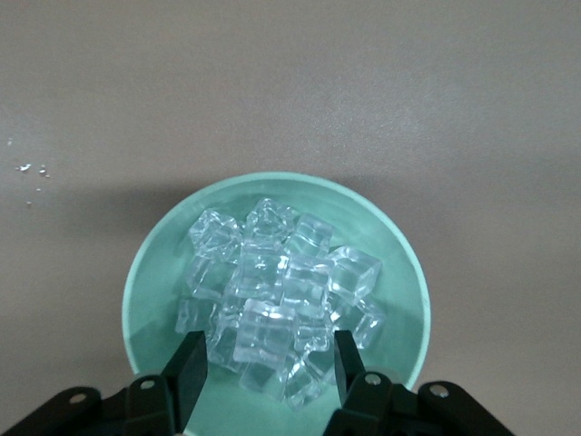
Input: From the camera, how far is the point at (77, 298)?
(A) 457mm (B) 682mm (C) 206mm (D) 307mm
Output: C
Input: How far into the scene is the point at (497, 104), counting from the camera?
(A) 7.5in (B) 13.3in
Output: A
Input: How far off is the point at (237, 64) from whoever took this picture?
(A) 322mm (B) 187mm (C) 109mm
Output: B
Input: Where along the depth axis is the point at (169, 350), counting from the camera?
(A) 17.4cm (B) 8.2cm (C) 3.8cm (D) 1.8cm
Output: A
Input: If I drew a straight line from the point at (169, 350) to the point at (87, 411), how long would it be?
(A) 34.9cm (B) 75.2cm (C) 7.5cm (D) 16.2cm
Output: C
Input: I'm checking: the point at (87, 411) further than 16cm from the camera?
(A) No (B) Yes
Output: A
